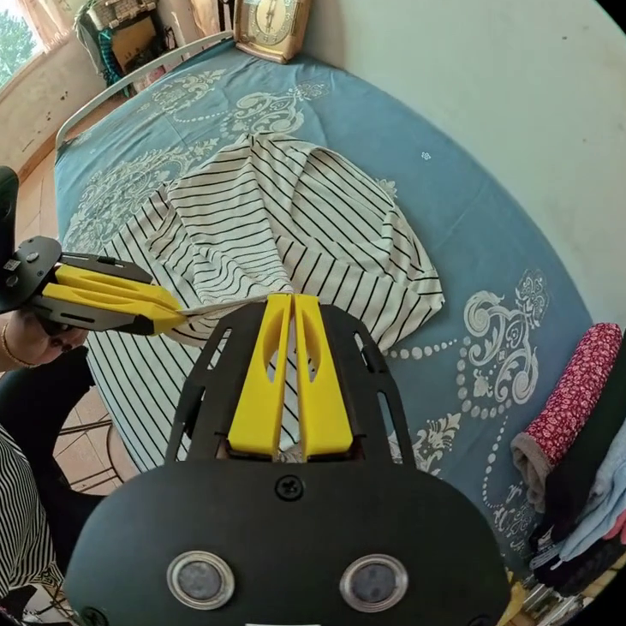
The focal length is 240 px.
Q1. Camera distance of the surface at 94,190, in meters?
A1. The camera is 0.431 m from the surface at 94,190.

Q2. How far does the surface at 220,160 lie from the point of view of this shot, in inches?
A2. Somewhere near 17.2 in.

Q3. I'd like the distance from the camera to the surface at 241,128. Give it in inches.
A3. 18.8 in, roughly.

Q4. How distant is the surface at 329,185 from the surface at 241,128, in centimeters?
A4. Somewhere around 29.6 cm.

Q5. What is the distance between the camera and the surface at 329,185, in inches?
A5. Around 17.2 in.

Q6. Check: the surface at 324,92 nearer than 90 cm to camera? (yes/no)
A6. yes

